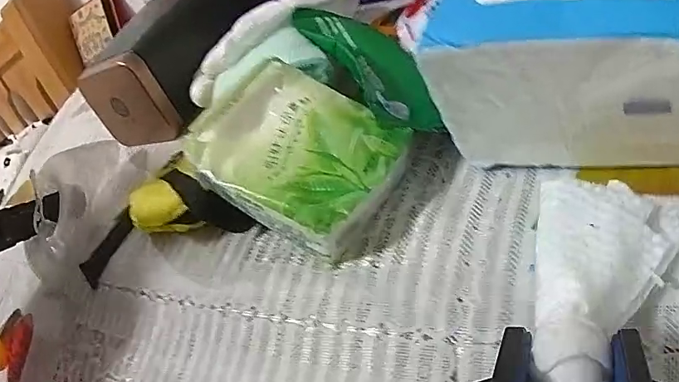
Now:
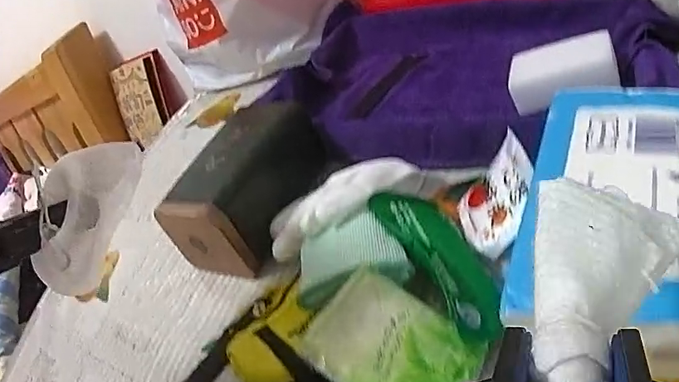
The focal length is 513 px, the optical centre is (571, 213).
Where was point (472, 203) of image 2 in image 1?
[410, 13]
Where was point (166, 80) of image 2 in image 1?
[121, 8]
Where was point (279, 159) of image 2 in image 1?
[208, 8]
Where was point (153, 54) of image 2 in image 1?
out of view
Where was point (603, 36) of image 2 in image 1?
out of view
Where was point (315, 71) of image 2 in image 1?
out of view
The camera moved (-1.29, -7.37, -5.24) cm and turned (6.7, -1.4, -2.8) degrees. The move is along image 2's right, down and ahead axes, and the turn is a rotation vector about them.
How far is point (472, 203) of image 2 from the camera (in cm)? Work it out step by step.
In image 1: (410, 13)
Lens distortion: too large to triangulate
Estimated depth ≈ 31.0 cm
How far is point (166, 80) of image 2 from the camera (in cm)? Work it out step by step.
In image 1: (121, 8)
Lens distortion: too large to triangulate
Estimated depth ≈ 72.4 cm
